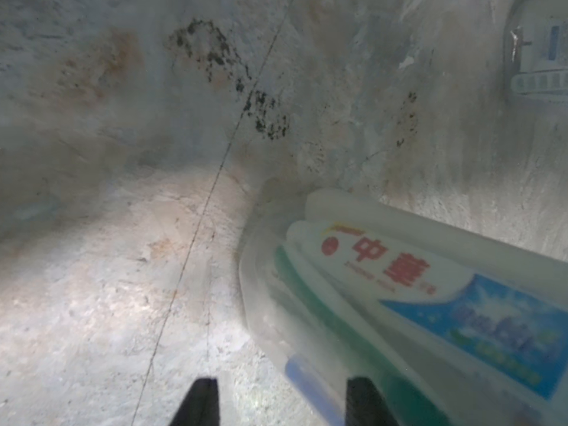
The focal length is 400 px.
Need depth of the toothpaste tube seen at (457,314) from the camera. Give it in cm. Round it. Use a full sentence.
The estimated depth of the toothpaste tube seen at (457,314) from the camera is 10 cm.

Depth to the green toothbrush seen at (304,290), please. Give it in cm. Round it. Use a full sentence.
The distance from the camera to the green toothbrush seen at (304,290) comes out to 14 cm.

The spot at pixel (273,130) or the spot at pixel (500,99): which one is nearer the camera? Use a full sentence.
Of the spot at pixel (500,99) and the spot at pixel (273,130), the one nearer the lens is the spot at pixel (273,130).

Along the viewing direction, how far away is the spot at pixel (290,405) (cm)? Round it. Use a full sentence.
The range from the camera to the spot at pixel (290,405) is 21 cm.

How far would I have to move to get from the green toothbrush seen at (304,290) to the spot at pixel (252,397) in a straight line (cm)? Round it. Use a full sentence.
The distance of the green toothbrush seen at (304,290) from the spot at pixel (252,397) is about 8 cm.

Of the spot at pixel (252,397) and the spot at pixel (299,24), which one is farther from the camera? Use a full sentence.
Of the spot at pixel (299,24) and the spot at pixel (252,397), the camera is farther from the spot at pixel (252,397).

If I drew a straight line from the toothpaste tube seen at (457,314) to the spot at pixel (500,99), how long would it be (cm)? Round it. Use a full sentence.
Taking depth into account, the toothpaste tube seen at (457,314) and the spot at pixel (500,99) are 19 cm apart.

